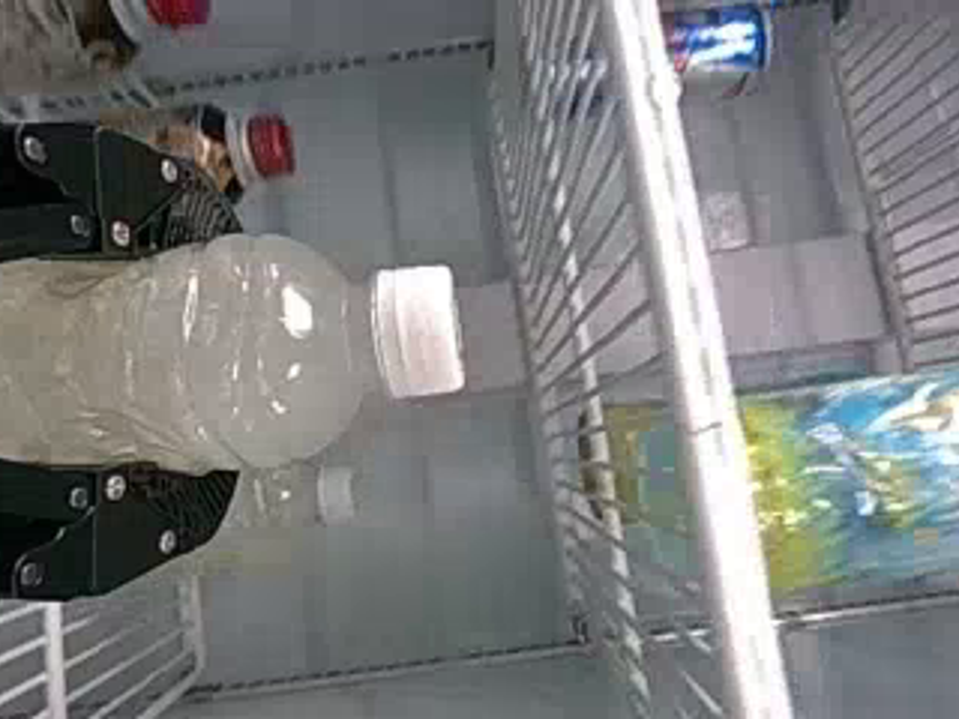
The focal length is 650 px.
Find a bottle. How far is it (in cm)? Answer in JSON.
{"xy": [193, 360], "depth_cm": 13.2}
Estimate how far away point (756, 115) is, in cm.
54.9
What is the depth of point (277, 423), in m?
0.14
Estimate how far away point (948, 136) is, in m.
0.47
